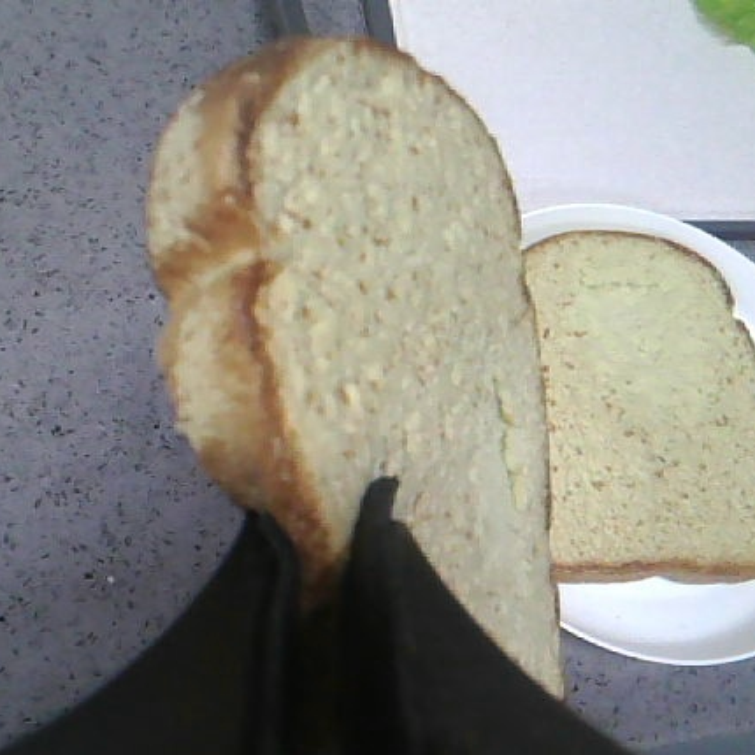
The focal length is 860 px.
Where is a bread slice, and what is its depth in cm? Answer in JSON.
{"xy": [673, 487], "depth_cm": 30.6}
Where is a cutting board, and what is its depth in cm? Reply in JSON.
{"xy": [615, 100], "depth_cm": 41.0}
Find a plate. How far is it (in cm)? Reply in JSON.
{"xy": [654, 618], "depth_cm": 30.7}
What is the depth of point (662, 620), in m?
0.308
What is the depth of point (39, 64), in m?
0.361
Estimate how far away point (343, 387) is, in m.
0.116
